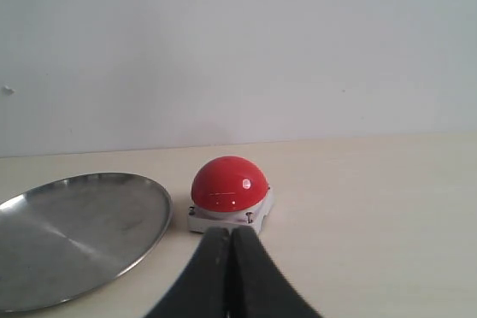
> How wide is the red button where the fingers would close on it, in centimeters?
8.7
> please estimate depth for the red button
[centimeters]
46.5
